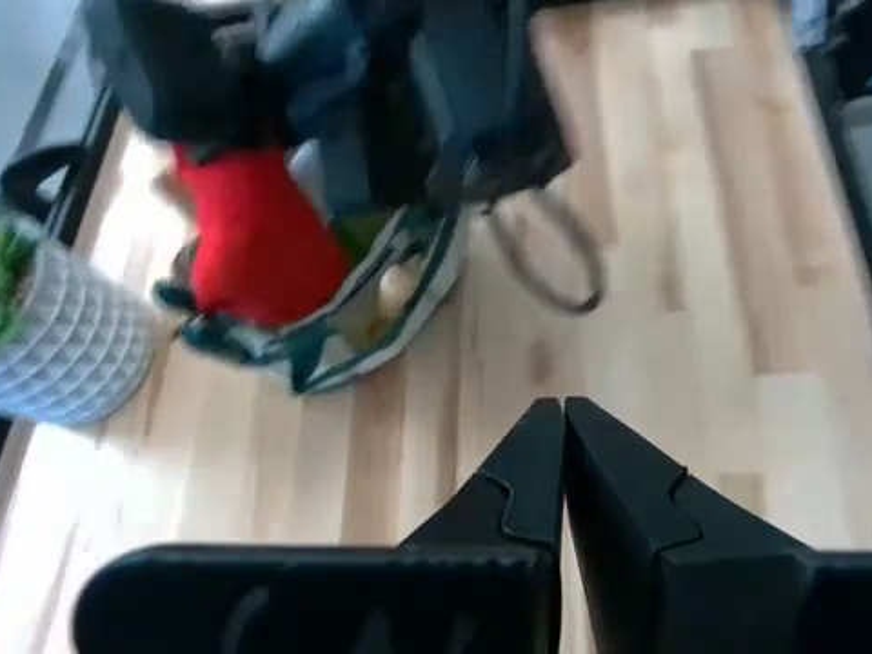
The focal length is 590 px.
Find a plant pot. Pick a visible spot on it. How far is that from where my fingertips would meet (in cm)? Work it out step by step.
Where the fingertips would meet: at (559, 435), depth ~ 11.0 cm
Plant pot: at (59, 375), depth ~ 44.2 cm
Ahead = object depth - fingertip depth = 44.2 - 11.0 = 33.2 cm
Right of the fingertips ~ -34.9 cm
Down from the fingertips ~ 1.3 cm
Total distance = sqrt(ahead**2 + right**2 + down**2) = sqrt(33.2**2 + (-34.9)**2 + 1.3**2) = 48.2 cm
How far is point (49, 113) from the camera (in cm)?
205.4
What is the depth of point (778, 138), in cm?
52.2
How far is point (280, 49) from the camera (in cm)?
26.7
